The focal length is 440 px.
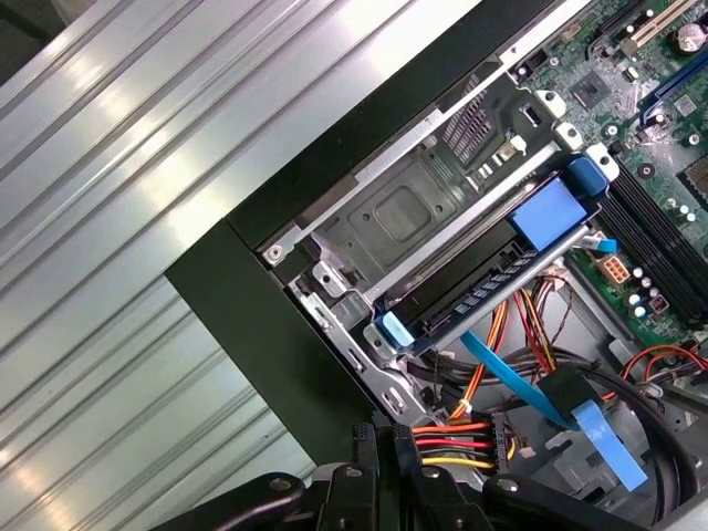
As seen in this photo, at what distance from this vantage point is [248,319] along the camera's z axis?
18.2 cm

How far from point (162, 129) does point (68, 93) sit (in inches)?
3.44

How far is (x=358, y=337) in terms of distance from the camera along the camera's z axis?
19.8cm

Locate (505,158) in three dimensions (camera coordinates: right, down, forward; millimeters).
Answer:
(87, -65, 251)

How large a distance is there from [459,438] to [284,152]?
0.870 ft

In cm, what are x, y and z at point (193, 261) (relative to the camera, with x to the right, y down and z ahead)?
(-6.7, -0.4, 18.2)

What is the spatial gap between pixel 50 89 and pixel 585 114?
0.43 metres

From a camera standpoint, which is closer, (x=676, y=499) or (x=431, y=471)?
(x=431, y=471)

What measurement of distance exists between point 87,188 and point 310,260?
284 millimetres

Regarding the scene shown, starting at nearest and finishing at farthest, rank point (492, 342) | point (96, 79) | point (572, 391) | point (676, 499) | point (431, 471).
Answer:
point (431, 471) < point (572, 391) < point (676, 499) < point (492, 342) < point (96, 79)

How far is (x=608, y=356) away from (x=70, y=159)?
1.529 ft

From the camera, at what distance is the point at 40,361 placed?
0.37 meters

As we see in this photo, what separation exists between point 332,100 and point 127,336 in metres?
0.26

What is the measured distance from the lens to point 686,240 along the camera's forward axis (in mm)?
312

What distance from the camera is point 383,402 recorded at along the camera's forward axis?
0.598ft

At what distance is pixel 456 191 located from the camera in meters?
0.34

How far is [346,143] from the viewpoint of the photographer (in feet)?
0.58

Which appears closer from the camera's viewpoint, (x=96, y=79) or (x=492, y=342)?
(x=492, y=342)

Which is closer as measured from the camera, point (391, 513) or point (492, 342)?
point (391, 513)

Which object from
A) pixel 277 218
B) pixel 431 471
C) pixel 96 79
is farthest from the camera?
pixel 96 79

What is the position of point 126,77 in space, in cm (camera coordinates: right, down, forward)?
(-19.0, -16.1, 36.1)

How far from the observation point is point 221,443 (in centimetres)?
36.2

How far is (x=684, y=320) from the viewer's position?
31.7 centimetres
